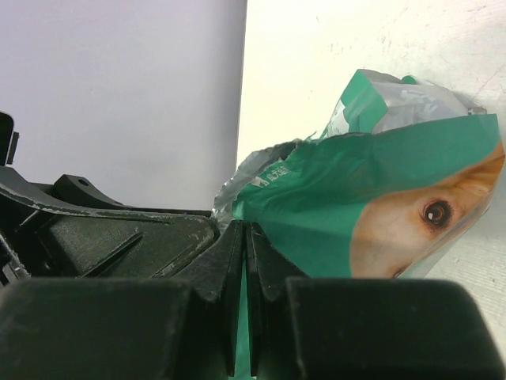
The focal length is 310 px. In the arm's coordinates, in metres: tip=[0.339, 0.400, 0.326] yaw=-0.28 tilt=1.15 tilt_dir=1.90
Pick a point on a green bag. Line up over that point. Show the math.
Green bag: at (366, 199)
Going straight down, the gripper lands at: (468, 203)
Offset right in the picture ≈ 0.027 m (measured parallel to the ground, though from here the point appears left of the landing spot)
Offset up in the picture ≈ 0.013 m
Picture right, in the arm's axes = (cos(yaw), sin(yaw)) = (cos(-0.28), sin(-0.28)) = (0.961, -0.276)
Picture up, in the arm's axes = (-sin(yaw), cos(yaw)) = (0.276, 0.961)
Move = offset right × picture right + offset up × picture up = 0.027 × (0.961, -0.276) + 0.013 × (0.276, 0.961) = (0.030, 0.005) m
Target = tip + move = (0.339, 0.400) + (0.030, 0.005) = (0.369, 0.405) m
Length of the move = √(0.030² + 0.005²) = 0.030 m
Lined up to begin with (within 0.02 m)? 0.030 ≥ 0.02, so no
